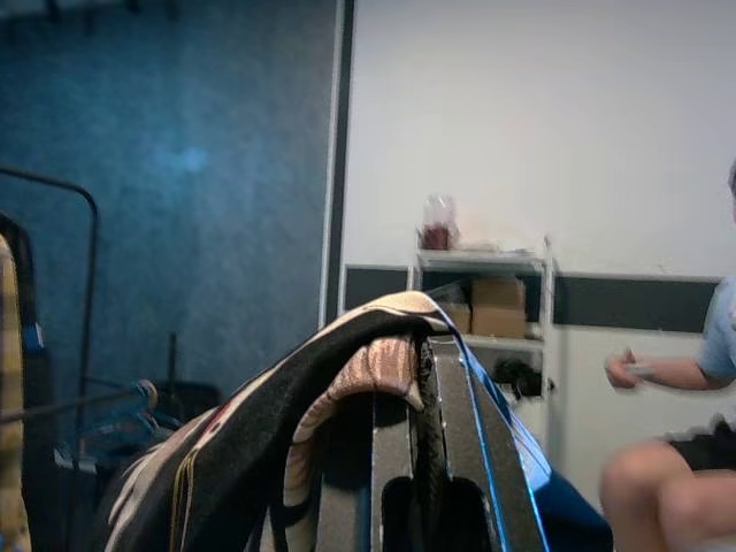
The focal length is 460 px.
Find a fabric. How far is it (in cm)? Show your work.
Pixel: (717, 361)
Edges: (717, 288), (717, 377)
Size in pixels = 377 - 288 = 89 px
Actual size ≈ 20.1 cm
Distance from the camera = focal length × actual size / size in pixels = 460 × 20.1 / 89 = 103.9 cm
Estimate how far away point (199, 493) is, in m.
0.074
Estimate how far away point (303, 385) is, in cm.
8.1
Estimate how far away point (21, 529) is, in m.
0.745
